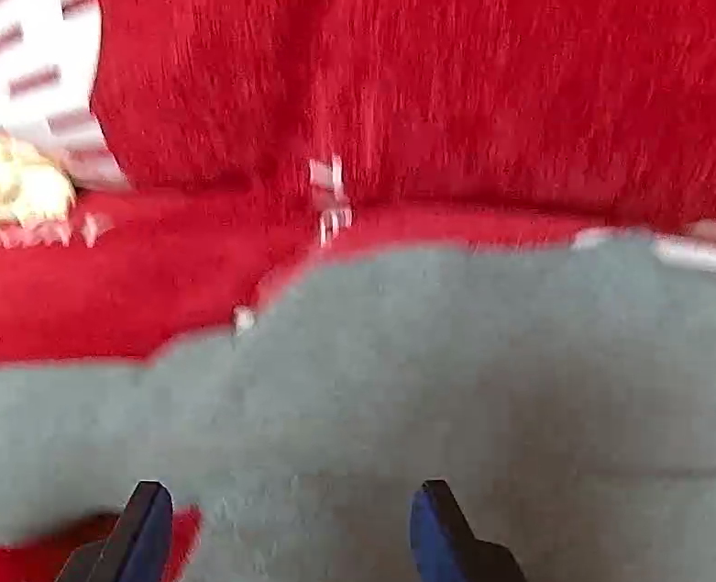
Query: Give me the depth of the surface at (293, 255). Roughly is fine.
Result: approximately 388 mm
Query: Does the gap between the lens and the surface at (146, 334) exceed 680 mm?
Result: no
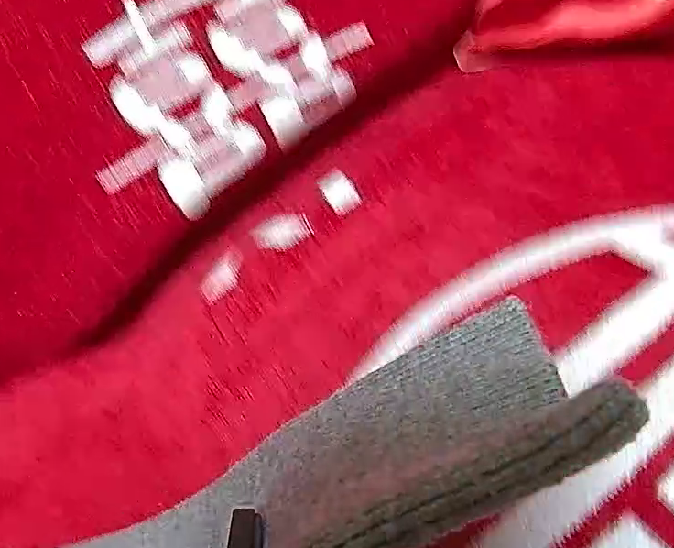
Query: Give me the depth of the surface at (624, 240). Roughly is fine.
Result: approximately 204 mm
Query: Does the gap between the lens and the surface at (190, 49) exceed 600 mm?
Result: no
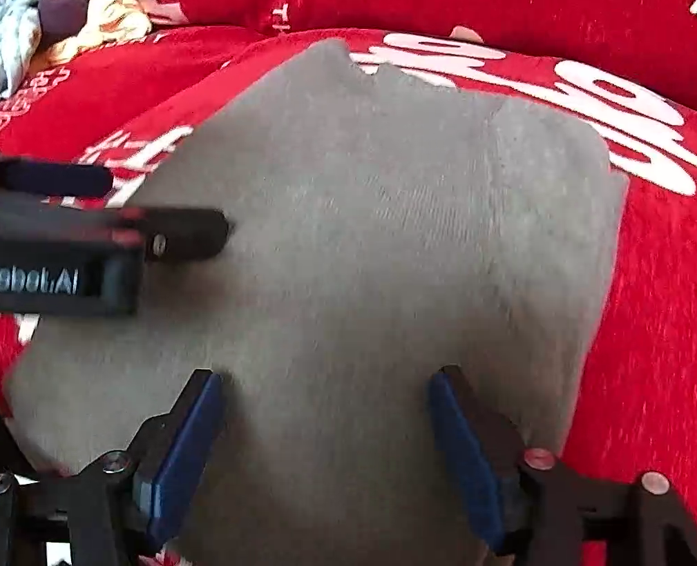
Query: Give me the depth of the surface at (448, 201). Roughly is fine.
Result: approximately 150 mm
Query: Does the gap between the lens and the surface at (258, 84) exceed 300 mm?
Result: no
